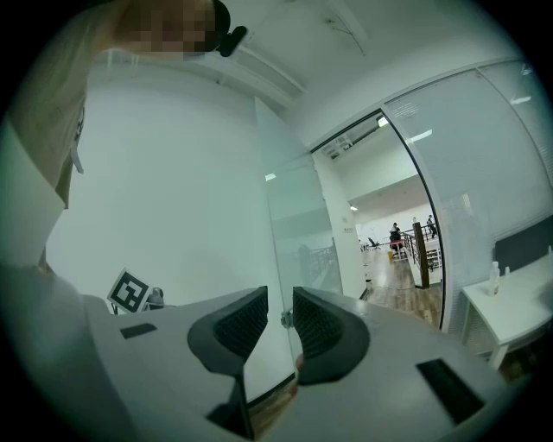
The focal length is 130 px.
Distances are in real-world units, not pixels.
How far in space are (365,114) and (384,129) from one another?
1.981m

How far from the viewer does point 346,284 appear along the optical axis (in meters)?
1.693

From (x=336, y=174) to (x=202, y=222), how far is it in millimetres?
2798

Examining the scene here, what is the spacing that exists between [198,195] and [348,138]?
281.8 cm

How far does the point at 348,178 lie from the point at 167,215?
10.121 ft

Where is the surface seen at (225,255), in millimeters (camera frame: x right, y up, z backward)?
(-326, -207, -753)

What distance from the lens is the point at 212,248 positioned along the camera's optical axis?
0.706 m

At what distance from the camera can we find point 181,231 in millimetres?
609

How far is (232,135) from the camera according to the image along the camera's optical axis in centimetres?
100.6

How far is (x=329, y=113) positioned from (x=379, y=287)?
3381mm

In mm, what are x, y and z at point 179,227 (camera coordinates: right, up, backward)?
(-541, -27, -603)

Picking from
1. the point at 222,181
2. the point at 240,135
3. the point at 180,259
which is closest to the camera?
the point at 180,259

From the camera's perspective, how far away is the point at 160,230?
20.88 inches

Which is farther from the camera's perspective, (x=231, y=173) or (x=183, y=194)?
(x=231, y=173)

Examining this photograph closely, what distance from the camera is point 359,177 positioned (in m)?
2.412

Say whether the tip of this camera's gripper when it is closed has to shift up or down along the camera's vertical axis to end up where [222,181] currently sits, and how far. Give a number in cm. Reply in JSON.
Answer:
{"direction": "up", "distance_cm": 34.3}

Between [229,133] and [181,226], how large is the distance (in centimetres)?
91.4

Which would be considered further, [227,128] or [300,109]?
[300,109]

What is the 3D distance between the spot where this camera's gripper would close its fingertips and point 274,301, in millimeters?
954

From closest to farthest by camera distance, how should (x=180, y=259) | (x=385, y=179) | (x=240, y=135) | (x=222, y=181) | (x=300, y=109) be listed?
(x=180, y=259) < (x=222, y=181) < (x=240, y=135) < (x=300, y=109) < (x=385, y=179)

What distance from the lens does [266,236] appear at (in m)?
1.002

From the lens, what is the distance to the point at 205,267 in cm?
65.1

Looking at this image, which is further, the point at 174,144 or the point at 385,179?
the point at 385,179

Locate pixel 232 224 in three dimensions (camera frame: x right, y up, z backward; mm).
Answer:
(-307, -10, -837)

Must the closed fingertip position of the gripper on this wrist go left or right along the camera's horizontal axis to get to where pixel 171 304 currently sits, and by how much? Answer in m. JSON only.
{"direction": "left", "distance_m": 0.528}

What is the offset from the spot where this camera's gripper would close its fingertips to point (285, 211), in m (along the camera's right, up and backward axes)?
(0.038, 0.102, -0.492)

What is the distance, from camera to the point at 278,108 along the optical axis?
1609mm
